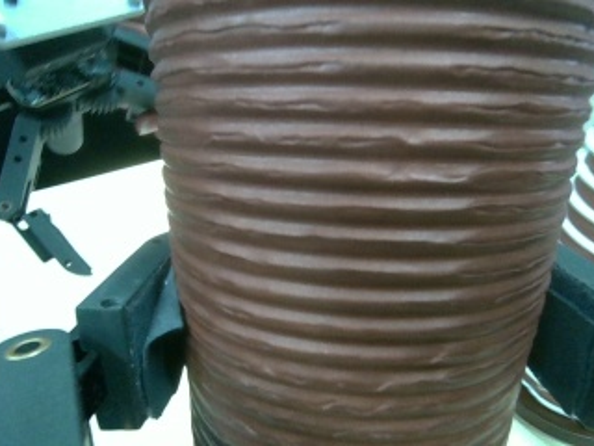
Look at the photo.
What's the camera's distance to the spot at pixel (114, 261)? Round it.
Around 40 cm.
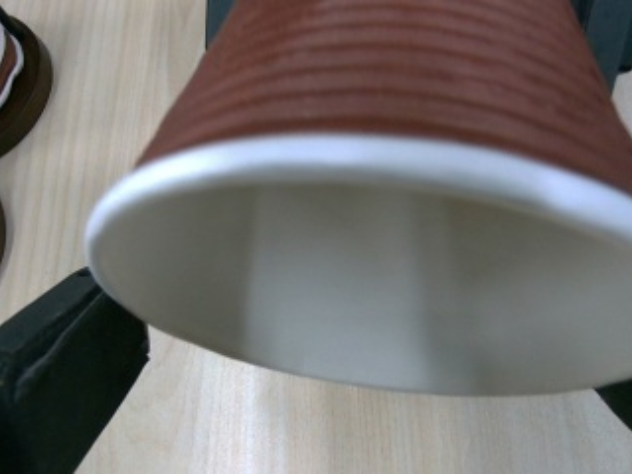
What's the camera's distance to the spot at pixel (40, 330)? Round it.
Around 6 cm.
